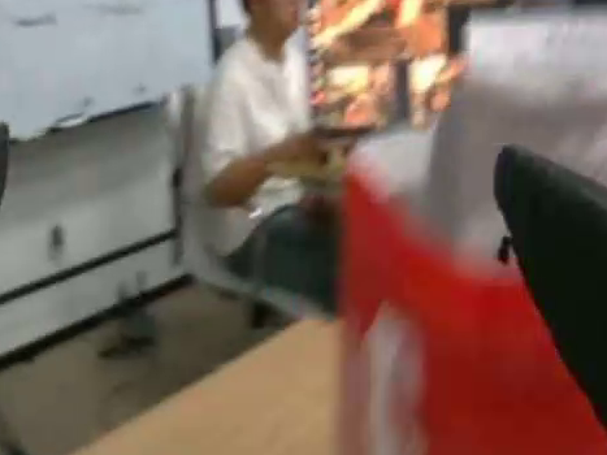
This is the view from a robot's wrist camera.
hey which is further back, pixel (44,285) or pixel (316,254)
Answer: pixel (44,285)
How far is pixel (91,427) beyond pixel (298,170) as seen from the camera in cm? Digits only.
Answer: 61
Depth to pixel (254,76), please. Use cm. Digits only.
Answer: 213
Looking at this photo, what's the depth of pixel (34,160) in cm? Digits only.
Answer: 276
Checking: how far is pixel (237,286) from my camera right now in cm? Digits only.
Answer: 209
